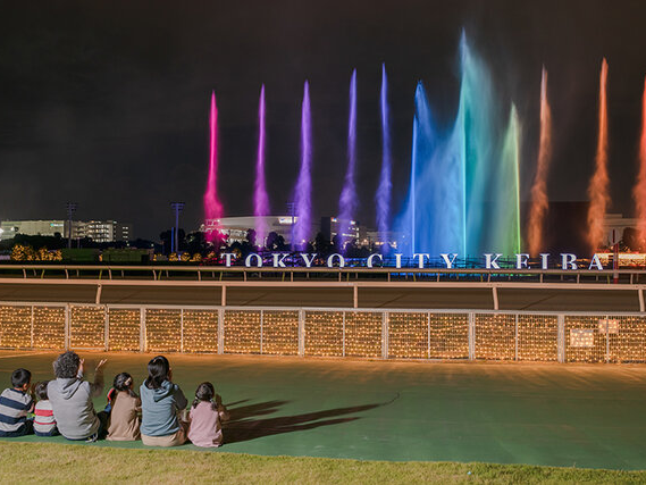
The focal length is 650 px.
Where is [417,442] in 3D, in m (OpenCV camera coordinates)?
(1.07, 2.27, 7.40)

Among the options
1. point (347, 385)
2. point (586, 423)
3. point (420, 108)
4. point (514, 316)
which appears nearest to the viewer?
point (586, 423)

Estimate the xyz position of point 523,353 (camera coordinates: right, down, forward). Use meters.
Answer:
(4.13, 2.29, 13.45)

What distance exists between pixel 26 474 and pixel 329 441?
124 inches

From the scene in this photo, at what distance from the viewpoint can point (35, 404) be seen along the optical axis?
7.60 meters

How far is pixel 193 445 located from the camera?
712cm

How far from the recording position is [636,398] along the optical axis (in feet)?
33.0

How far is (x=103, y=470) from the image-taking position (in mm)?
6220

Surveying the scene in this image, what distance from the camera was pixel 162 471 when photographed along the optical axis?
619 cm

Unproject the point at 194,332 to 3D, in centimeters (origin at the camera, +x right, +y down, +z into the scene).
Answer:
(-284, 199, 1439)

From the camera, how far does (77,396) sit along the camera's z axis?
7.15 meters

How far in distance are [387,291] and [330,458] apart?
967 inches

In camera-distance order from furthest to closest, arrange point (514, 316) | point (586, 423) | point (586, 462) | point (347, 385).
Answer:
point (514, 316)
point (347, 385)
point (586, 423)
point (586, 462)

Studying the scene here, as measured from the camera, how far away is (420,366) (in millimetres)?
12956

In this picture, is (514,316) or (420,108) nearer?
(514,316)

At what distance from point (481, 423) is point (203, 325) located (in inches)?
300

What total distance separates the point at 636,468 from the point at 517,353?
22.8 feet

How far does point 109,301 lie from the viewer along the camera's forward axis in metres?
27.9

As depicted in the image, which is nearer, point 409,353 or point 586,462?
point 586,462

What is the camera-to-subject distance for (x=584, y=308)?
1004 inches

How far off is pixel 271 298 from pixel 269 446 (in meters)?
21.7

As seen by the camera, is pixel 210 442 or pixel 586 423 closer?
pixel 210 442

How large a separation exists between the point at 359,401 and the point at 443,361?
4.29m
